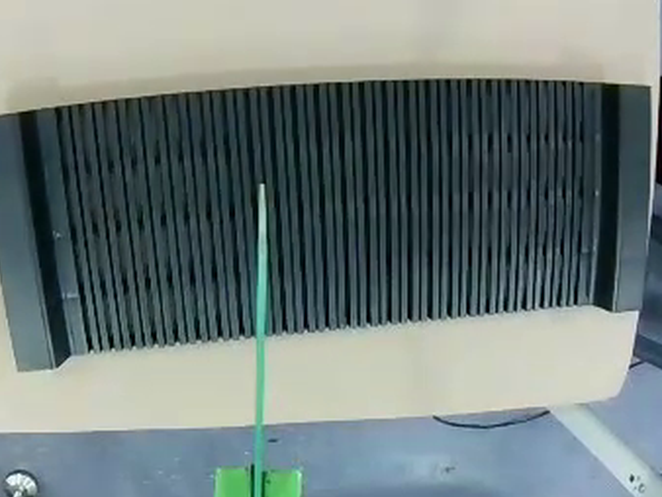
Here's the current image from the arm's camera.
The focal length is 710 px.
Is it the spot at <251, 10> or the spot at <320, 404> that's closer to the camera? the spot at <251, 10>
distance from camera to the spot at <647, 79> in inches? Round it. approx. 21 inches
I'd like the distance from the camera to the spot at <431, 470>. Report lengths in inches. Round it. approx. 65 inches
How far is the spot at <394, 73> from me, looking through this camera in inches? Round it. approx. 20 inches
